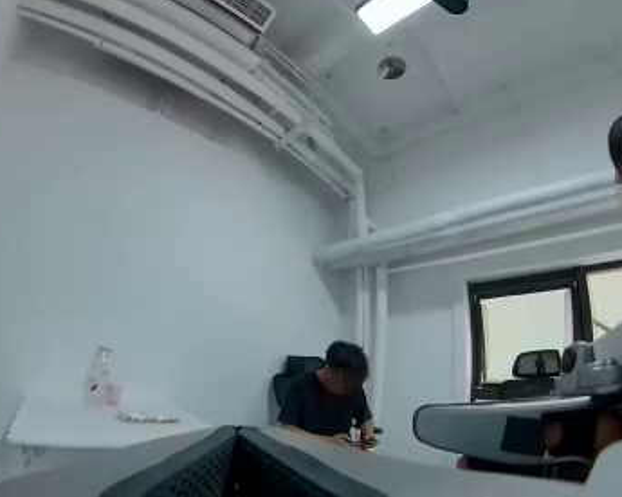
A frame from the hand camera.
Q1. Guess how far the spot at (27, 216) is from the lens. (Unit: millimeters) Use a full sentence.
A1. Measured from the camera, the spot at (27, 216) is 891 millimeters away.

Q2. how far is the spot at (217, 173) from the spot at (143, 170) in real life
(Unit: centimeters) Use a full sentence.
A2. The estimated distance from the spot at (217, 173) to the spot at (143, 170) is 60 centimeters.

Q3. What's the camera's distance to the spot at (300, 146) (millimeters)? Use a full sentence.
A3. Along the camera's viewing axis, the spot at (300, 146) is 2328 millimeters out.

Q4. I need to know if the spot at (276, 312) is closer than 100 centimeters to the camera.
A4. No.

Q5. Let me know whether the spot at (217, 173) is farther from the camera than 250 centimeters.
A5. No.

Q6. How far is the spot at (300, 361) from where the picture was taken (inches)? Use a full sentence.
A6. Relative to the camera, the spot at (300, 361) sits at a depth of 76 inches.

